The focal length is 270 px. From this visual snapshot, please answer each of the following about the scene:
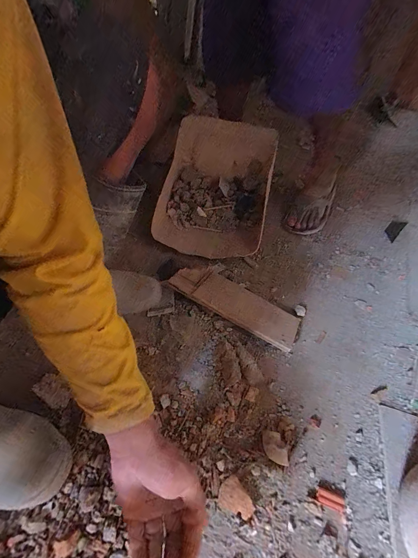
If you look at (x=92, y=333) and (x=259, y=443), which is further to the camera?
(x=259, y=443)

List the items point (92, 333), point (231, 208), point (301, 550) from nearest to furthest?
point (92, 333)
point (301, 550)
point (231, 208)

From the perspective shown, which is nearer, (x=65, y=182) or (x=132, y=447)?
(x=65, y=182)

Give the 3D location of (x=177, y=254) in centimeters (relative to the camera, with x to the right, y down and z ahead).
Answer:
(-8.1, -6.2, 69.9)

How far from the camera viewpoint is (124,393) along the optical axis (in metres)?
0.290

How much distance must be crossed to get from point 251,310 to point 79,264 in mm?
384

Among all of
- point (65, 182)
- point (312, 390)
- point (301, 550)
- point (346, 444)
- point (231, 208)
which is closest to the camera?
point (65, 182)

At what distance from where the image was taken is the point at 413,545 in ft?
1.116

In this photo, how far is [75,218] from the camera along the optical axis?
24.8 centimetres

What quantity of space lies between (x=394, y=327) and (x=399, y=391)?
149mm

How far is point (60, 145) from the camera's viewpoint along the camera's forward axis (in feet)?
0.707

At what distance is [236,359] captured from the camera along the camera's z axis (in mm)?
506

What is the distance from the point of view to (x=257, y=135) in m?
0.727

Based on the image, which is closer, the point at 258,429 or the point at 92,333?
the point at 92,333

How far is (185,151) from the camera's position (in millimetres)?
870

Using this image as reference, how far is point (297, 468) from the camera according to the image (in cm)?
42.5

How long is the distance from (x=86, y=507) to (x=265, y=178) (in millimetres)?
801

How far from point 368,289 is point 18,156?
28.54 inches

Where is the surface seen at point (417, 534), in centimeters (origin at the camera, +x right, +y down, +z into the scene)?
(25.5, 31.2, 33.4)

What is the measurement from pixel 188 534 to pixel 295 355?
1.114ft

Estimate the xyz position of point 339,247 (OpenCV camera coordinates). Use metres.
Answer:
(0.364, -0.086, 0.759)

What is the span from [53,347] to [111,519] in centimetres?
26.1

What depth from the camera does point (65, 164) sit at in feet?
0.731
